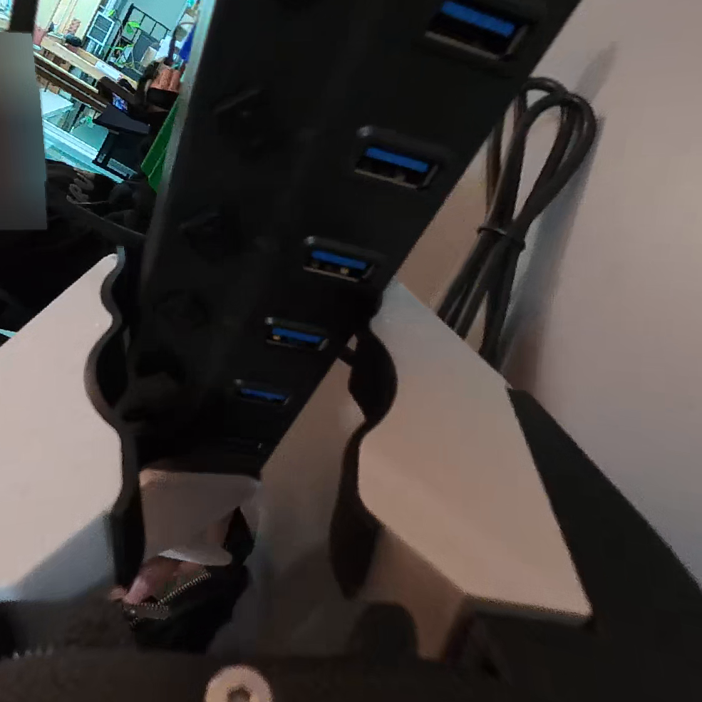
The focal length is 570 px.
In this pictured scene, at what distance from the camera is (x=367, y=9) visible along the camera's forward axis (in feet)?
0.237

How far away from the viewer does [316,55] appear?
0.249 feet

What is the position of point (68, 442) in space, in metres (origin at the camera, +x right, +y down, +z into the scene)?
(-0.040, 0.013, 0.075)

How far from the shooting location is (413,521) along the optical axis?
0.075m

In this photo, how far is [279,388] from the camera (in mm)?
126

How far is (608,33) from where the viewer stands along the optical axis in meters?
0.226

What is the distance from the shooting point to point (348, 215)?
9.6 cm

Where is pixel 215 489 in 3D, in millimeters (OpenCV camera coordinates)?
(-34, 33, 138)

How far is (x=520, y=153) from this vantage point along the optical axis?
21.9cm

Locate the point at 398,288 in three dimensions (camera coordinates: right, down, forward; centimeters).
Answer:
(0.8, -1.3, 12.0)

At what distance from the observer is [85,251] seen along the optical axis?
0.991 meters

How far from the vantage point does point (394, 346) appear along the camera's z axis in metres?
0.103
